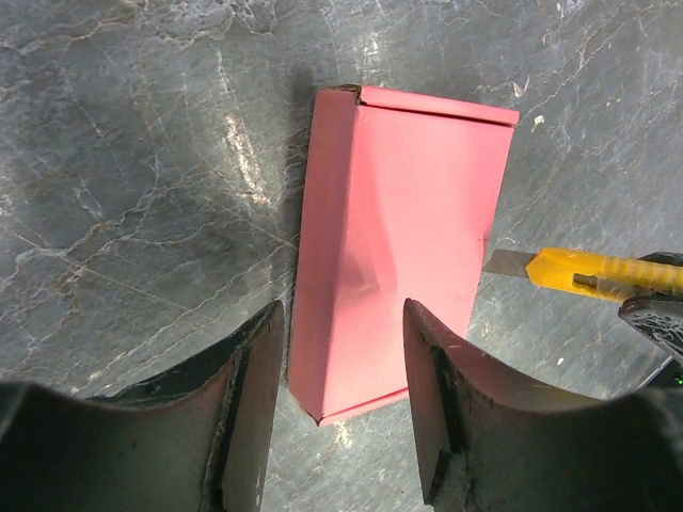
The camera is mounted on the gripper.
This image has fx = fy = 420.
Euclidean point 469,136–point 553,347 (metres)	0.225
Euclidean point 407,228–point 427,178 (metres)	0.019
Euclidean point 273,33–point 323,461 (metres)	0.198
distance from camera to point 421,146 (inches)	5.6
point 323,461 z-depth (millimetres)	217
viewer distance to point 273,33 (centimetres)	13.2
